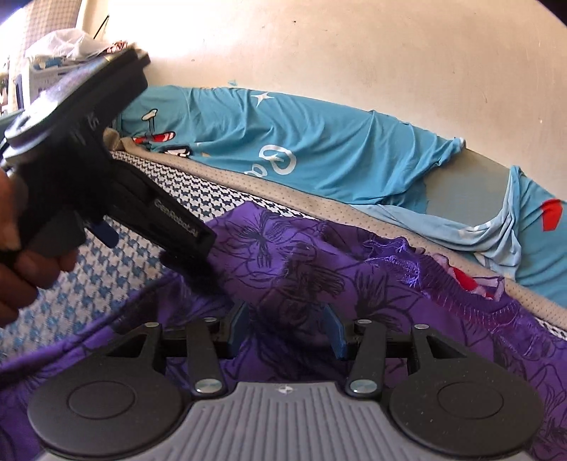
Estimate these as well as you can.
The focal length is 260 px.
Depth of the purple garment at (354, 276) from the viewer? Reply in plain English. About 21.1 cm.
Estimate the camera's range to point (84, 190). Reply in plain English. Roughly 11.3 cm.
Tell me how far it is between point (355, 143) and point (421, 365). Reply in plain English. Approximately 36.9 cm.
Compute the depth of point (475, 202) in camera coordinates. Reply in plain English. Somewhere near 30.5 cm.
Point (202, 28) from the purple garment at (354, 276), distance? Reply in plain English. Around 71.5 cm.
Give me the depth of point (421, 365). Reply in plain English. Around 6.1 cm.
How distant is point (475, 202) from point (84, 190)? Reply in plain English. I'd say 43.4 cm.
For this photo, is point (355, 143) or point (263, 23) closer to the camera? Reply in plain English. Point (355, 143) is in front.
